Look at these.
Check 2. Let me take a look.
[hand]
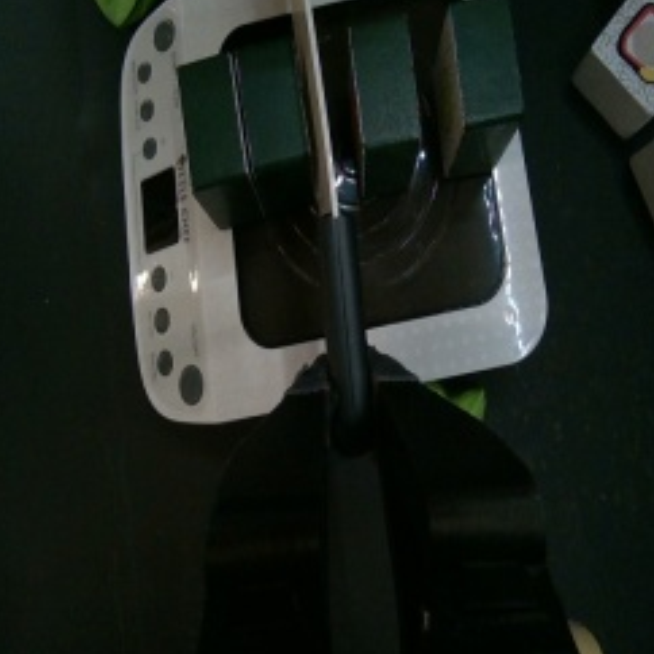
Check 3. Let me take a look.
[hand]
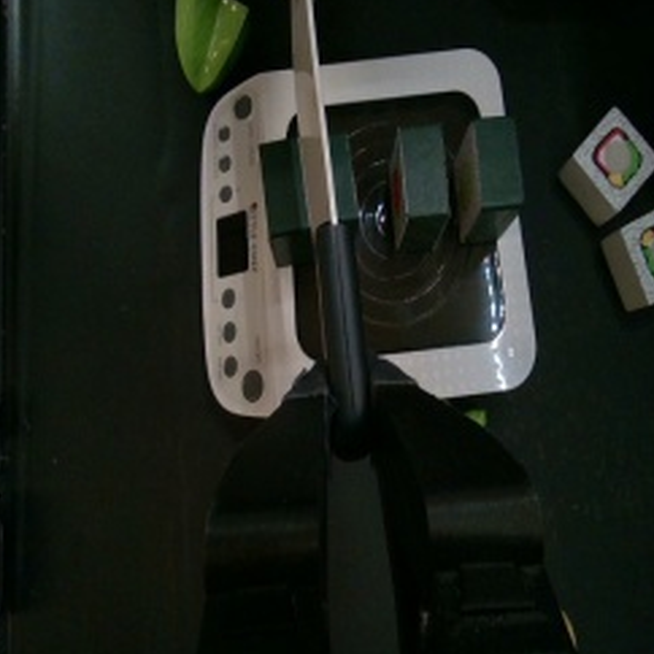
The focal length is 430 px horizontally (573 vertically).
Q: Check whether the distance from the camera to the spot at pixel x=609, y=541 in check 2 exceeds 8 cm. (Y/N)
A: Y
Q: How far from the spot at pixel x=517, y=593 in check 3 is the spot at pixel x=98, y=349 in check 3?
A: 27 cm
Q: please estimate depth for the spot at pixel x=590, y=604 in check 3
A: 23 cm
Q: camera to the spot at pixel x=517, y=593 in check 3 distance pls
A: 7 cm
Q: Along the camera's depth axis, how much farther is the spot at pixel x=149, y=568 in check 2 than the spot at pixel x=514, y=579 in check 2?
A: 13 cm
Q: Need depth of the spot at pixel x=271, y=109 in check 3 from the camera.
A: 26 cm
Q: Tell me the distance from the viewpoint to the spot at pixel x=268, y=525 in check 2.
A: 7 cm
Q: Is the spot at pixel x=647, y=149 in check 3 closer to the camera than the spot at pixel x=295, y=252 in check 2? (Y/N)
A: N
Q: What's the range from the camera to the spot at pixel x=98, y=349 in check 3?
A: 27 cm
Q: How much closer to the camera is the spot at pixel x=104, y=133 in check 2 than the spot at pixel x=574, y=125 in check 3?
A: 5 cm
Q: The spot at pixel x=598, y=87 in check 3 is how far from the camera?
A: 29 cm
